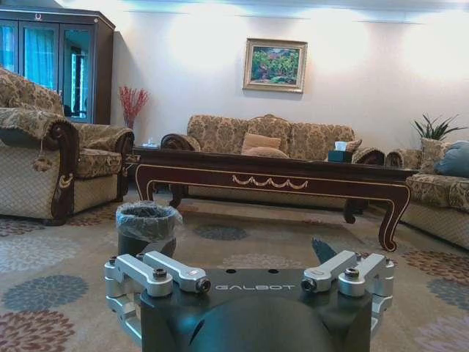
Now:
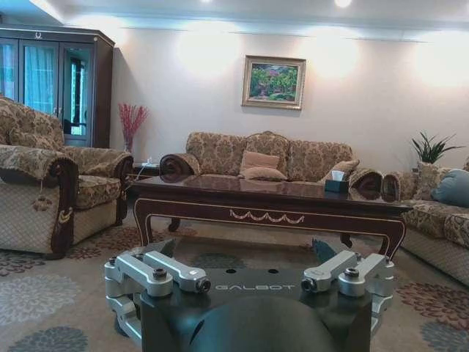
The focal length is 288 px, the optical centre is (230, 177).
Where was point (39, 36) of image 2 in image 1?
[39, 17]
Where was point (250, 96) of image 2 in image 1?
[251, 79]
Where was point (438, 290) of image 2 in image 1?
[444, 256]
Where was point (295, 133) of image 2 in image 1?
[297, 116]
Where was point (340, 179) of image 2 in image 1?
[343, 149]
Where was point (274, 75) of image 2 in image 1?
[275, 59]
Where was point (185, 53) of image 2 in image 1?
[185, 37]
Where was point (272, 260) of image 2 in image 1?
[275, 231]
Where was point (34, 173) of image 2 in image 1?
[33, 132]
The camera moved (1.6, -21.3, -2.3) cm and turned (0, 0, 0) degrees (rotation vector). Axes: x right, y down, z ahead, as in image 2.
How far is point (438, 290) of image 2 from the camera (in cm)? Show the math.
In image 1: (444, 256)
Lens distortion: small
With the camera's turn undone = (444, 256) rotated by (0, 0, 0) degrees = (444, 256)
Disparity in y = 256 - 290 = -34 px
Pixels from centre = 256 - 177 = 79 px
Depth = (focal length · move down - pixels from centre · move ahead) / disparity = (288 · (-21.3) - 79 · (-2.3)) / (-34) = (-6134.4 - (-181.7)) / (-34) = -5952.7 / (-34) = 175.1 cm
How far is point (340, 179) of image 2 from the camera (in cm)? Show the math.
In image 1: (343, 149)
Lens distortion: small
With the camera's turn undone = (343, 149) rotated by (0, 0, 0) degrees = (343, 149)
Disparity in y = 149 - 179 = -30 px
Pixels from centre = 149 - 177 = -28 px
Depth = (focal length · move down - pixels from centre · move ahead) / disparity = (288 · (-21.3) - (-28) · (-2.3)) / (-30) = (-6134.4 - 64.4) / (-30) = -6198.8 / (-30) = 206.6 cm
